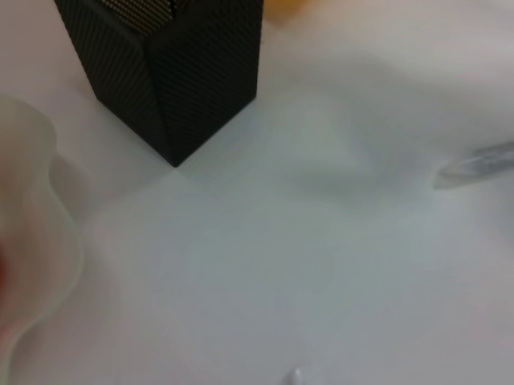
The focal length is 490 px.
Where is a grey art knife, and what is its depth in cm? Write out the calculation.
Position in the image: (479, 164)
Endpoints: (470, 154), (478, 181)
Size in pixels = √((478 − 470)² + (181 − 154)²) = 28 px
Real size ≈ 1.7 cm
Distance = focal length × real size ÷ size in pixels = 490 × 1.7 ÷ 28 = 29.8 cm
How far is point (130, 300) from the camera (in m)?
0.26
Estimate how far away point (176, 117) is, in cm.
24.7
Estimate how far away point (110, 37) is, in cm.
21.1
